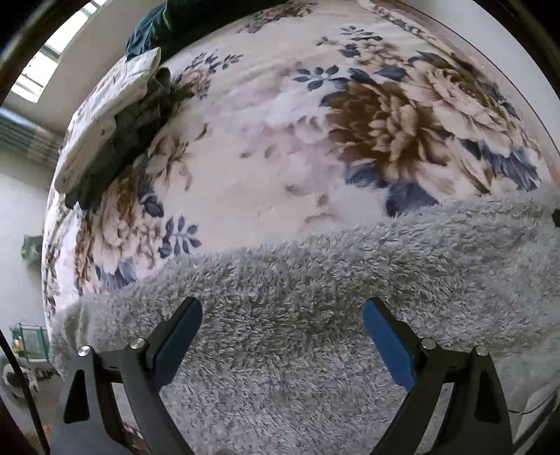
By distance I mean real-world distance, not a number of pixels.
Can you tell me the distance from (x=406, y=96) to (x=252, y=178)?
0.219 meters

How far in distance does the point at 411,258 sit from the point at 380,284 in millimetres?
32

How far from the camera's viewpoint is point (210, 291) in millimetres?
173

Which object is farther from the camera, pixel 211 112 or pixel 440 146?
pixel 211 112

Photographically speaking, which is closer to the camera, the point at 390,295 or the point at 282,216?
the point at 390,295

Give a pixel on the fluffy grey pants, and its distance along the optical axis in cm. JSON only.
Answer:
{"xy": [315, 315], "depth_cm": 15.1}

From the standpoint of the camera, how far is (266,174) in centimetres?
22.0

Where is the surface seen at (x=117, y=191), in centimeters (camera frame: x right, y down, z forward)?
(-32.4, -8.9, 32.1)

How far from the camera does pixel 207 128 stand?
266 millimetres

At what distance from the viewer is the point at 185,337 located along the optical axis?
0.086 metres

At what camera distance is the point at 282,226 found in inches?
8.01

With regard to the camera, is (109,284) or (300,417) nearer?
(300,417)

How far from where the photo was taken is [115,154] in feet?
0.947

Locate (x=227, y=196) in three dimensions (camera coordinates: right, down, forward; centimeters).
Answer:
(-6.0, -4.6, 23.1)

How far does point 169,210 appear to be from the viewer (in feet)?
0.843

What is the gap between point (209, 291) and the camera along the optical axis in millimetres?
173

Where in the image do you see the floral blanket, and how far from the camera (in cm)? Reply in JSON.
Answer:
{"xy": [280, 140], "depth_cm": 22.4}

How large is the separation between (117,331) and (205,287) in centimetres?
16.8

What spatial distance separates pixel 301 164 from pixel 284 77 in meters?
0.157
